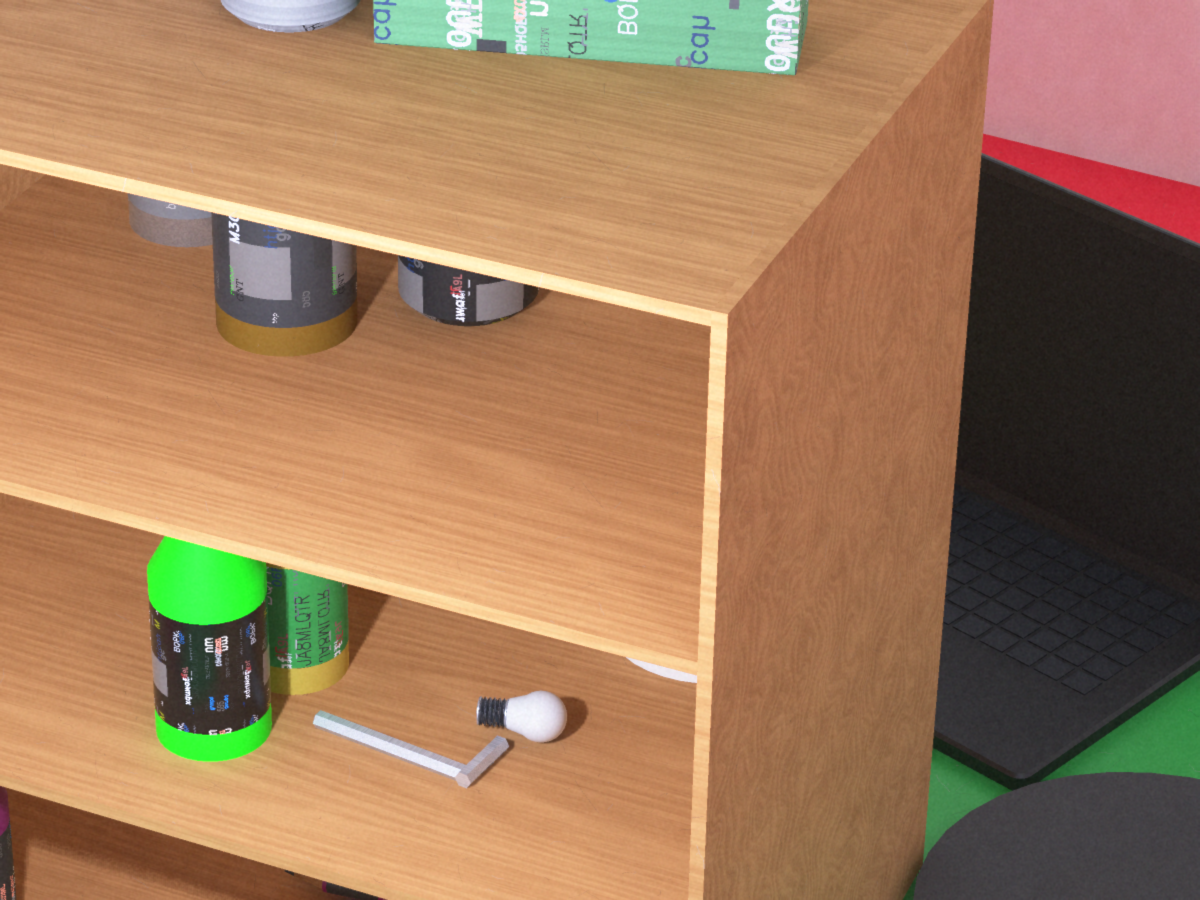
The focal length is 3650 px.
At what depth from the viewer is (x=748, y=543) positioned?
1457 mm

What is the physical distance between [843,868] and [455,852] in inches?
8.42

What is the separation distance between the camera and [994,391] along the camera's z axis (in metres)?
2.143

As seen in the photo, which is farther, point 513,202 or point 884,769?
point 884,769

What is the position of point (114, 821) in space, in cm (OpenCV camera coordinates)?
(-25.0, 19.2, 188.1)

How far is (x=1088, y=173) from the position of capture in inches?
171.39

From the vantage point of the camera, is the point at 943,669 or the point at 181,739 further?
the point at 943,669

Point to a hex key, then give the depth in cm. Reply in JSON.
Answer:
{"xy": [412, 751], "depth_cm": 165.6}

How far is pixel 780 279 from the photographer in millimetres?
1417

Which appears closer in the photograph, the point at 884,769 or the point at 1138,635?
the point at 884,769

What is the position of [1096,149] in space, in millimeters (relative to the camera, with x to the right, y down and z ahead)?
(595, -360, 4373)

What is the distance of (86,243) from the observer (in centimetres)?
173.9

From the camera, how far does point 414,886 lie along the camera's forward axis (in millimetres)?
1585

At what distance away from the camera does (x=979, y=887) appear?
1841 millimetres

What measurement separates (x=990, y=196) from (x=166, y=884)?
652 mm

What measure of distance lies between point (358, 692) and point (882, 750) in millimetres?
252

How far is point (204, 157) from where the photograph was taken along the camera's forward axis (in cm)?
146.8

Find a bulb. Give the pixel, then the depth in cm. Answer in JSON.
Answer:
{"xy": [525, 715], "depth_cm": 166.3}

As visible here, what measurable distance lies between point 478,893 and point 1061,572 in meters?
0.606
